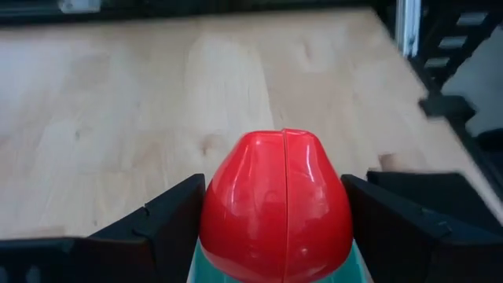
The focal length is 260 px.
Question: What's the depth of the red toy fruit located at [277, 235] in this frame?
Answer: Roughly 7.8 centimeters

